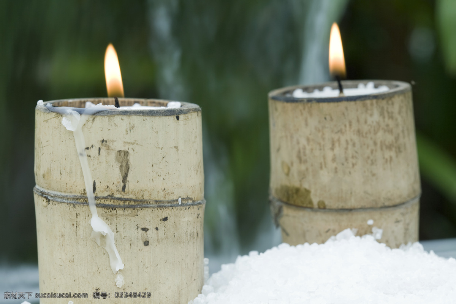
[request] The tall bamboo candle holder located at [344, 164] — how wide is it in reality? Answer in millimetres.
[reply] 93
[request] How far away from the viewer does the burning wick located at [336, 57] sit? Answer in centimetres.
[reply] 42.6
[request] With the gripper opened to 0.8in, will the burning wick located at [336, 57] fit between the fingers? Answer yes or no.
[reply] yes
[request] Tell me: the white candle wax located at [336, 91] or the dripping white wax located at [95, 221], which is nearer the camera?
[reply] dripping white wax
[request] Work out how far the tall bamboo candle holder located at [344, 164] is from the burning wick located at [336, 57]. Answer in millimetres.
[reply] 76
